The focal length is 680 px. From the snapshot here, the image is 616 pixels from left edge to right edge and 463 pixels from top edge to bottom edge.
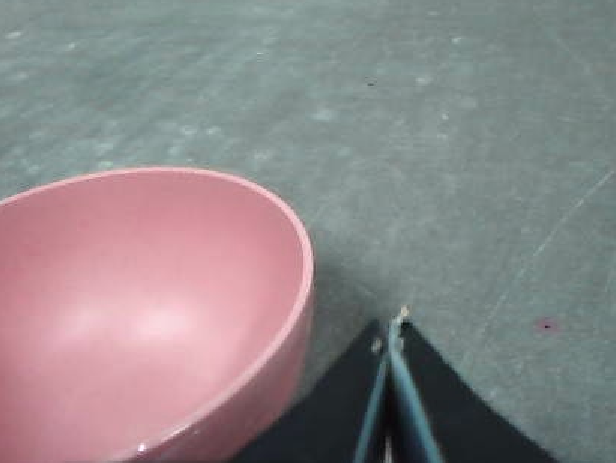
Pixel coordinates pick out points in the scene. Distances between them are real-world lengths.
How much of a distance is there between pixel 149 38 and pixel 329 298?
1.347 ft

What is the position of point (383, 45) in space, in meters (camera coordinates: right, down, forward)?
(0.064, -0.158, 0.566)

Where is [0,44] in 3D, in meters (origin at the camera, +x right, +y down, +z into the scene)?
(-0.280, -0.173, 0.659)

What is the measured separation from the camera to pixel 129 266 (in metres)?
0.299

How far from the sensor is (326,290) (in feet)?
1.062

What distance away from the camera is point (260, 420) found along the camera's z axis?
0.650 ft

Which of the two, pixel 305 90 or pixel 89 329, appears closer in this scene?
pixel 89 329

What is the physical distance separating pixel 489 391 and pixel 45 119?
38.7 cm

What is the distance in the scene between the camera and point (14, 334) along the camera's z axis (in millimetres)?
284

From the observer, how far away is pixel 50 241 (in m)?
0.290

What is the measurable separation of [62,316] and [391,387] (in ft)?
0.706

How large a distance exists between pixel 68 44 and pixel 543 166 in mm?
456

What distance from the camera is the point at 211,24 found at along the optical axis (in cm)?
64.9

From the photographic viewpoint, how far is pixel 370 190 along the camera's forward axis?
1.271 feet

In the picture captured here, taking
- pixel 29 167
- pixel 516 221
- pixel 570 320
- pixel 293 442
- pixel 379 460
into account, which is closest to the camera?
pixel 293 442

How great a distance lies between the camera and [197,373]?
28.5 centimetres

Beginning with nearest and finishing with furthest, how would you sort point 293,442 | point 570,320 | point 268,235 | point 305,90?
point 293,442 → point 268,235 → point 570,320 → point 305,90

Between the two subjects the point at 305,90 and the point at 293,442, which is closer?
the point at 293,442

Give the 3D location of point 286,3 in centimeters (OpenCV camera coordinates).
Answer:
(-2.2, -22.9, 68.1)

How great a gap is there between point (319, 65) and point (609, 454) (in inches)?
15.45

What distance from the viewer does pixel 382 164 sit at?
16.11 inches

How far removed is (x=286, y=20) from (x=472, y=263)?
39.7 cm

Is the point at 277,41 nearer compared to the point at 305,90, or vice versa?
the point at 305,90
